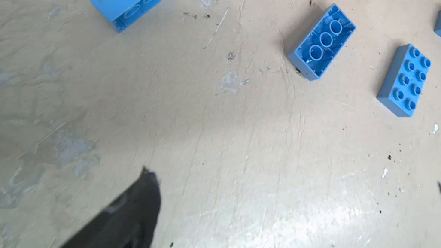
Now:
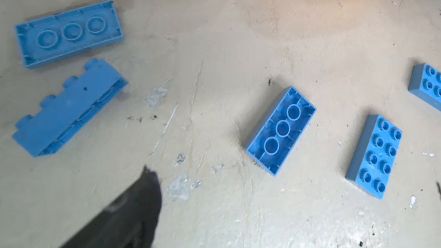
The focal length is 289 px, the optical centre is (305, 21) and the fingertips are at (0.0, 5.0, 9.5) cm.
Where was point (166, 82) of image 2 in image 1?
out of view
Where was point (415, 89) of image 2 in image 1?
out of view
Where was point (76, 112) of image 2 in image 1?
out of view
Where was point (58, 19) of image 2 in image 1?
out of view
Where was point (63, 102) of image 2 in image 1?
out of view
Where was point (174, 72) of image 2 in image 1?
out of view
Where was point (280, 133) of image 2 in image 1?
[323, 43]
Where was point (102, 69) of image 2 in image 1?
out of view
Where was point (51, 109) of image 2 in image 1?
out of view
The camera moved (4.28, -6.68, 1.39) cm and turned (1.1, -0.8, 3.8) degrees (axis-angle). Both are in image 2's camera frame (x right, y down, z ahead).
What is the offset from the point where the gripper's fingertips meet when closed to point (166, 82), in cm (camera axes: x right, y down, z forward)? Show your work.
In image 1: out of view, so can't triangulate
Depth by eye ~ 24.4 cm
Right of the camera ~ -11.8 cm
Down from the camera ~ 4.8 cm
From the fingertips = (right, down, depth) - fingertips = (-11.8, 4.8, 24.4) - (0.0, 5.0, 9.5) = (-11.8, -0.2, 14.9) cm
Between the fingers? no
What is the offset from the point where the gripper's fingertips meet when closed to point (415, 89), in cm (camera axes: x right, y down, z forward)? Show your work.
In image 1: out of view, so can't triangulate
Depth by eye ~ 32.0 cm
Right of the camera ~ 12.2 cm
Down from the camera ~ 7.1 cm
From the fingertips = (right, down, depth) - fingertips = (12.2, 7.1, 32.0) - (0.0, 5.0, 9.5) = (12.2, 2.1, 22.5) cm
Between the fingers? no
